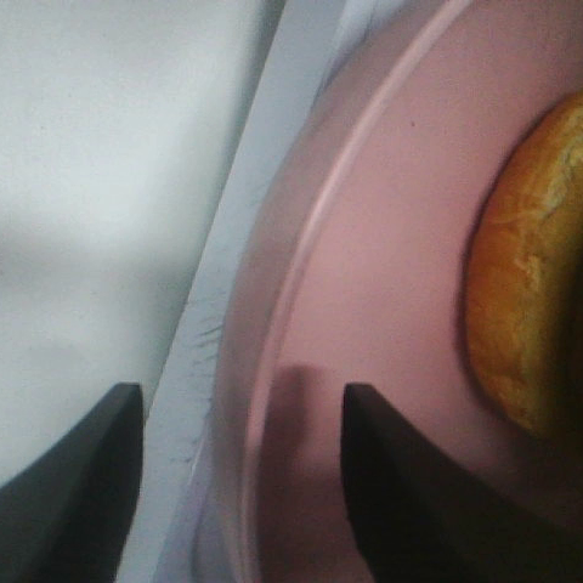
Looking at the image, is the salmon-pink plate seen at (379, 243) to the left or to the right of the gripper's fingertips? right
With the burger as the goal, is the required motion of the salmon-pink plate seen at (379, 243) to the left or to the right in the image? right
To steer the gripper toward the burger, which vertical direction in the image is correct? up
